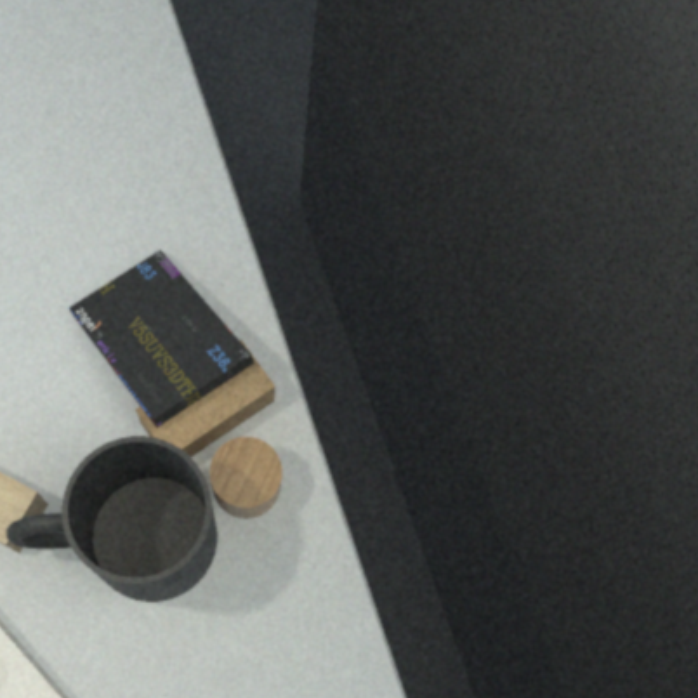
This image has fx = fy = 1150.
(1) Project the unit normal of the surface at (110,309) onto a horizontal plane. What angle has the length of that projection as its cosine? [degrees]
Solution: 67
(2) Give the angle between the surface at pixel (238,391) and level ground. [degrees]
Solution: 0
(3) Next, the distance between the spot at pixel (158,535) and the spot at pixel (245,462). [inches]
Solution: 2.8
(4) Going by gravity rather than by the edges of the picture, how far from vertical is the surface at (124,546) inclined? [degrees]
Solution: 90
